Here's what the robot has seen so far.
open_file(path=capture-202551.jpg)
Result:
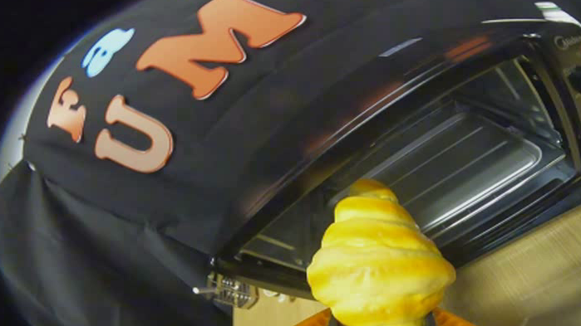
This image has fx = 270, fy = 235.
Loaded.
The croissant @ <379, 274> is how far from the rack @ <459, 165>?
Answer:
18.4 centimetres.
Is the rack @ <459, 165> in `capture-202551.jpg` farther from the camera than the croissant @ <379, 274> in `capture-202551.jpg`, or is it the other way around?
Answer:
The rack.
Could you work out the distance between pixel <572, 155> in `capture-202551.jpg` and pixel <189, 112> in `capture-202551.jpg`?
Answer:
80.8 centimetres.
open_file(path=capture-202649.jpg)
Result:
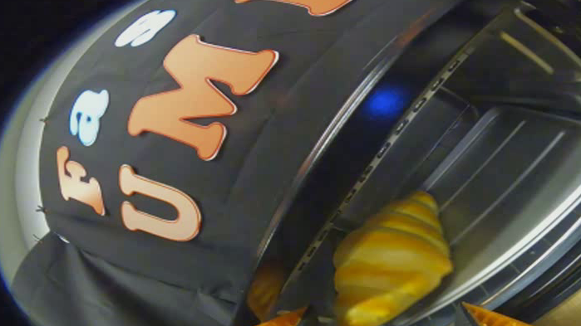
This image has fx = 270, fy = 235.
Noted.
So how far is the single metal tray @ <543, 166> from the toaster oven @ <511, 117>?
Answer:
8.2 centimetres.
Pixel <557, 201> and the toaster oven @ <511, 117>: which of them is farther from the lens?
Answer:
The toaster oven @ <511, 117>.
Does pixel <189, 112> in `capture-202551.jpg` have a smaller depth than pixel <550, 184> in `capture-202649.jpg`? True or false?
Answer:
False.
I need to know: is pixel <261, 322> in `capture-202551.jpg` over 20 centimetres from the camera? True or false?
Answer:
True.
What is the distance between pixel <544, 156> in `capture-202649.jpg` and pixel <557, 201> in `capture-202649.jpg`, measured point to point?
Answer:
4.4 centimetres.
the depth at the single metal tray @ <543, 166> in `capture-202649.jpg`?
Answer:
11.8 centimetres.
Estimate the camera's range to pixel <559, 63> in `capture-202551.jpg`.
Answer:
9.2 centimetres.
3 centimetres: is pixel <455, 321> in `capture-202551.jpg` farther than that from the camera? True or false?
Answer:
True.
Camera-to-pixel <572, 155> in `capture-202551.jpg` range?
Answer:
11.8 centimetres.
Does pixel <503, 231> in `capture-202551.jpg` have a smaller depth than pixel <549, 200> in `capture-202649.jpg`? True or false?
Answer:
False.
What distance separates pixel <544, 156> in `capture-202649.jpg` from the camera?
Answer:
12.0 centimetres.
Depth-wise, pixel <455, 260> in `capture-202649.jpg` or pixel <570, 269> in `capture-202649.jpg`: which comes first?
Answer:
Pixel <570, 269> in `capture-202649.jpg`.
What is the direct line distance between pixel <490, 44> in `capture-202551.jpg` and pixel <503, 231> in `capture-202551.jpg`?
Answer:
18.1 centimetres.
